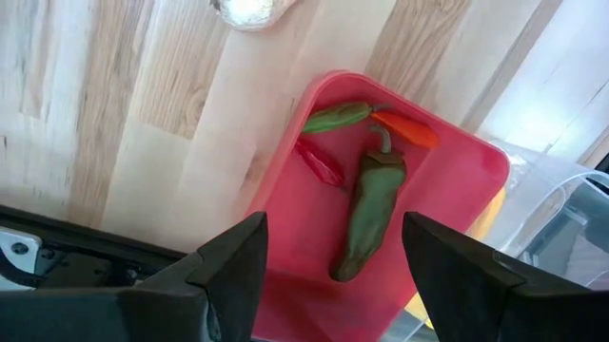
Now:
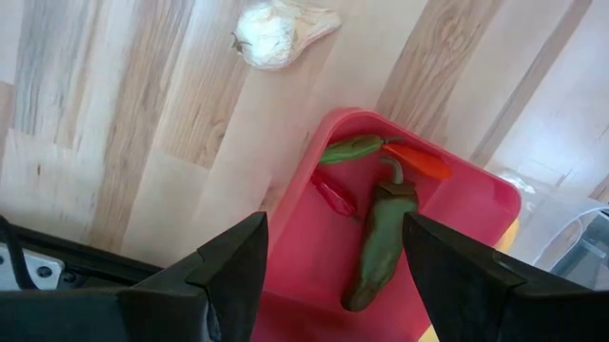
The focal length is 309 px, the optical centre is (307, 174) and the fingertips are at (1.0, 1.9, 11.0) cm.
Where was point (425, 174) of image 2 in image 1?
[414, 142]
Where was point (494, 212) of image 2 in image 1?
[482, 180]
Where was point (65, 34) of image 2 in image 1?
out of view
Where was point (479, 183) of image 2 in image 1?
[468, 150]
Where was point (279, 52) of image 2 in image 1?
[260, 9]
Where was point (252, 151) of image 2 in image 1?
[235, 120]
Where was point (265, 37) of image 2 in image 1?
out of view
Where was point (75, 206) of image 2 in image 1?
[49, 181]
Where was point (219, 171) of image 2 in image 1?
[201, 141]
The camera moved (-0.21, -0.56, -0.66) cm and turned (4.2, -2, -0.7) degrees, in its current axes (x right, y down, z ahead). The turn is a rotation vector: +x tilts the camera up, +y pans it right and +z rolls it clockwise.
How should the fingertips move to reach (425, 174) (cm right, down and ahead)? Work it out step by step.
Match in image 1: (414, 142)
Lens distortion: small
With the camera's turn undone = (414, 142) rotated by (-4.2, 2, 0.7) degrees = (426, 166)
Disparity in y = 166 - 174 = -8 px, too small to triangulate
Estimated depth ~ 23.2 cm
Right of the camera = (x - centre x) * depth / focal length = (425 - 307) * 23.2 / 309 = 8.9 cm
Down from the camera = (y - centre y) * depth / focal length = (174 - 174) * 23.2 / 309 = 0.0 cm
Offset = (right, down, depth) - fingertips = (8.9, 0.0, 23.2) - (1.0, 1.9, 11.0) = (7.9, -1.9, 12.2) cm
Is that point where the fingertips would close? no
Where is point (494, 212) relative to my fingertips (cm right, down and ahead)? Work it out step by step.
Match in image 1: (482, 180)
Lens distortion: small
With the camera's turn undone = (482, 180) rotated by (-4.2, 2, 0.7) degrees = (497, 205)
Disparity in y = 205 - 212 = -7 px, too small to triangulate
Estimated depth ~ 19.1 cm
Right of the camera ~ 11.7 cm
Down from the camera ~ 2.4 cm
Offset = (right, down, depth) - fingertips = (11.7, 2.4, 19.1) - (1.0, 1.9, 11.0) = (10.7, 0.5, 8.1) cm
Is that point where the fingertips would close? no
